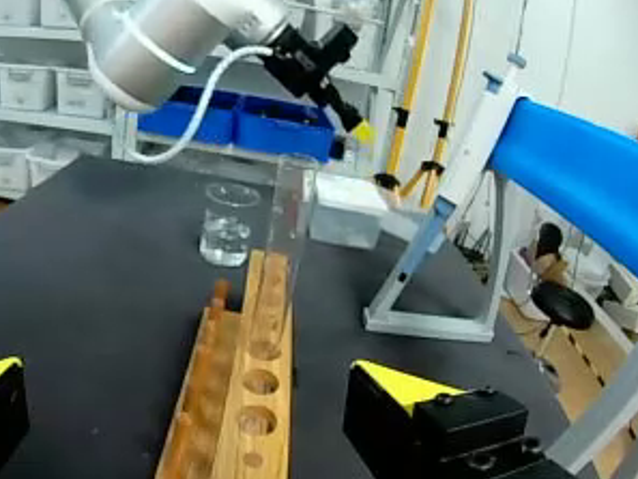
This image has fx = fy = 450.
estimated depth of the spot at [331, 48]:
535 mm
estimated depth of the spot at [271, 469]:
196 mm
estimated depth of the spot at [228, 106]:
2156 mm
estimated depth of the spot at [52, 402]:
276 mm
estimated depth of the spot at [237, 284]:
501 mm
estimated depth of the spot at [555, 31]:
2337 mm
